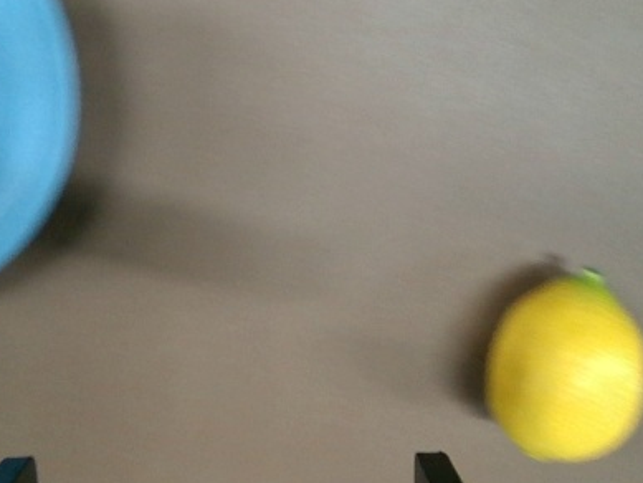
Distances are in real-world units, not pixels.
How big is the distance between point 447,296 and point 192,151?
14.2 cm

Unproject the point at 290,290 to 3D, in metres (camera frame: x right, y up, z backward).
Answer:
(-0.016, -0.023, -0.310)

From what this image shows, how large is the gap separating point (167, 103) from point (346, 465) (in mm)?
209

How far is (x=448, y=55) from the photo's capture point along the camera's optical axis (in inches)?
11.19

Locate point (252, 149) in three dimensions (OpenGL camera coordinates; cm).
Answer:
(-3.1, 4.1, -28.6)

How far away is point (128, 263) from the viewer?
296 mm

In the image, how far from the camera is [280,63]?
27.6 centimetres

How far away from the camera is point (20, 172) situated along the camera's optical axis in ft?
0.858

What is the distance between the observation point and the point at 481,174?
30.3cm

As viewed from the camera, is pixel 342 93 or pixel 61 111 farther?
pixel 342 93

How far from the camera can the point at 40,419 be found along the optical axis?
12.44 inches

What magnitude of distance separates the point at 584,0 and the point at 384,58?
0.090m

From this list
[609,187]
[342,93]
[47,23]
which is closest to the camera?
[47,23]

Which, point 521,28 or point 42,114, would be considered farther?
point 521,28

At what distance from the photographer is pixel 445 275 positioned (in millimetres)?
317

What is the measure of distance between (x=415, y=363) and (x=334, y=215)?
0.294 feet

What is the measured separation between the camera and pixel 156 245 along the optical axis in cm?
29.5

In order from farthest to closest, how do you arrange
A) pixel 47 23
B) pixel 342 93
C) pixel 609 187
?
pixel 609 187
pixel 342 93
pixel 47 23

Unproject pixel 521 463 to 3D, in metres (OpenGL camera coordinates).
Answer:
(0.108, -0.121, -0.358)

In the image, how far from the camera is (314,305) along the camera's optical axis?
0.314 meters

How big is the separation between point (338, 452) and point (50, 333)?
160 millimetres

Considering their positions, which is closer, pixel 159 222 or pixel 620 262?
pixel 159 222

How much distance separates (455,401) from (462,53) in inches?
6.88
